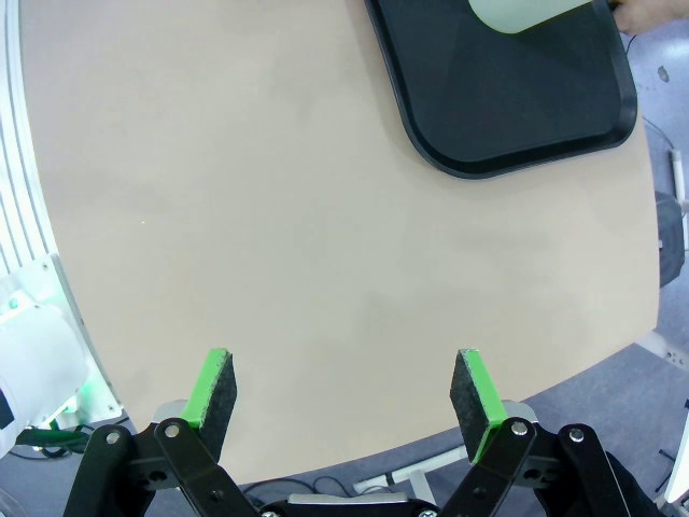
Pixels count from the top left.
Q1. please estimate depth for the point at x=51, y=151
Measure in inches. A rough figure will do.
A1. roughly 11 in

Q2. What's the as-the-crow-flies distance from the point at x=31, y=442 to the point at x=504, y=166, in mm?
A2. roughly 608 mm

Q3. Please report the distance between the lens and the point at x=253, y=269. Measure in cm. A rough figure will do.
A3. roughly 31 cm

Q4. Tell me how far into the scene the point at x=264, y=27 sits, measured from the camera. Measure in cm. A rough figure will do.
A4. roughly 27 cm

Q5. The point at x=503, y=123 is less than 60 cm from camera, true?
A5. yes

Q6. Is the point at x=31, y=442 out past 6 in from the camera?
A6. yes

